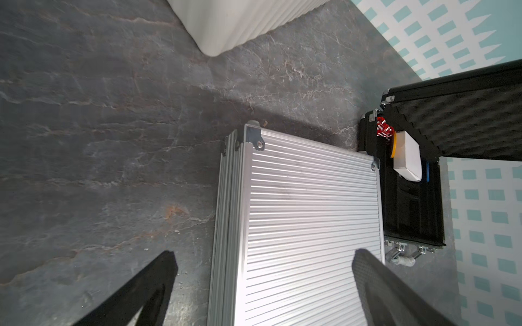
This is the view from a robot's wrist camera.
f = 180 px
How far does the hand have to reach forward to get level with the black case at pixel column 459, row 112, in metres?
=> 0.227m.
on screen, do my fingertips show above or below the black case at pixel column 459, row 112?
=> Below.
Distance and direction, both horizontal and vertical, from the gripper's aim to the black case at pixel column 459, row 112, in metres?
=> Right by 0.312m; up by 0.017m.
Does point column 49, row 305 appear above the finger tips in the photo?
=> No.
